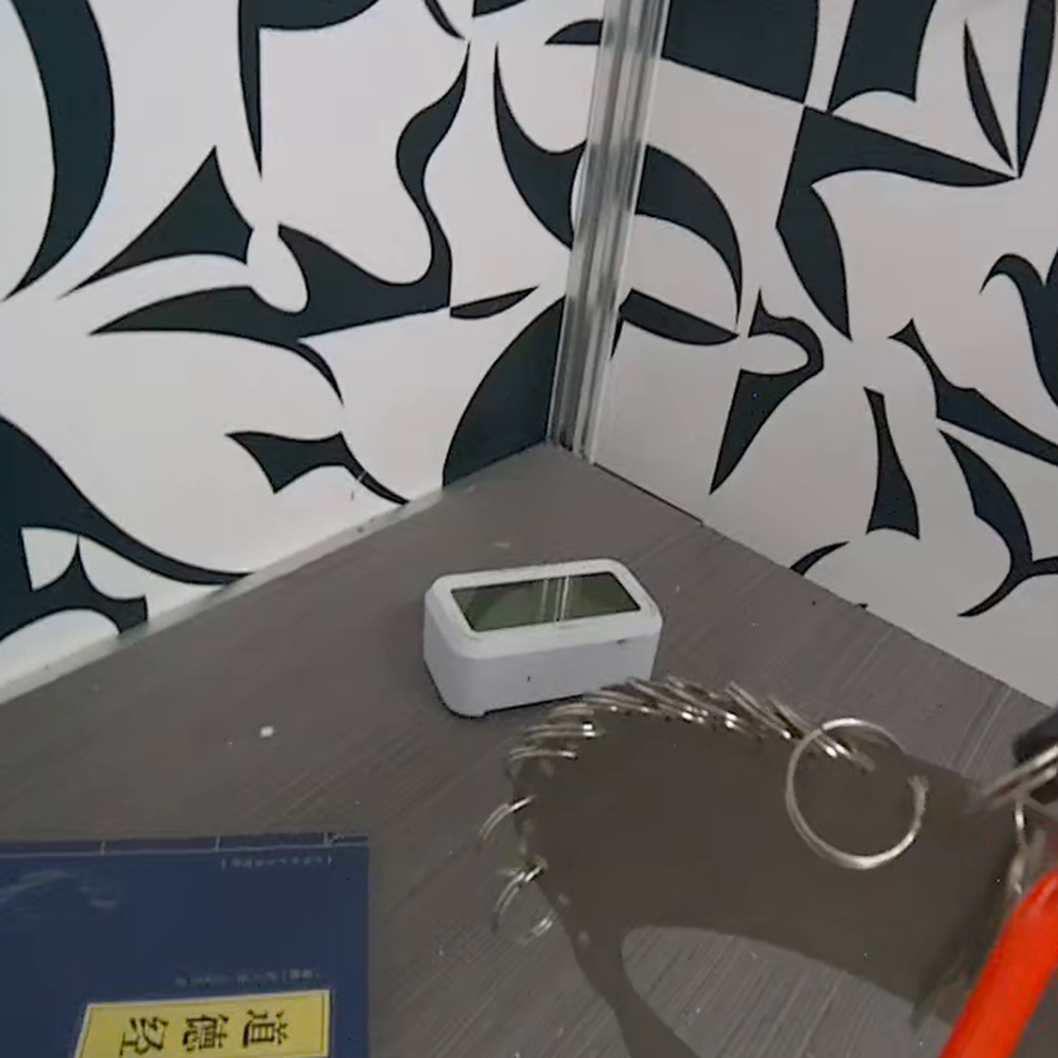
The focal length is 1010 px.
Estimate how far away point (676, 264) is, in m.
0.83
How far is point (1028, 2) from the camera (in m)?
0.63
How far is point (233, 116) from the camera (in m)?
0.56
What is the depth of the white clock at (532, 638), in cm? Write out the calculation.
Actual size ≈ 14.4 cm
Opposite edges: (421, 650), (662, 624)
Size in pixels = sqrt((662 - 421)^2 + (650 - 624)^2) = 242 px
Depth = focal length * actual size / size in pixels = 1010 * 14.4 / 242 = 60.1 cm
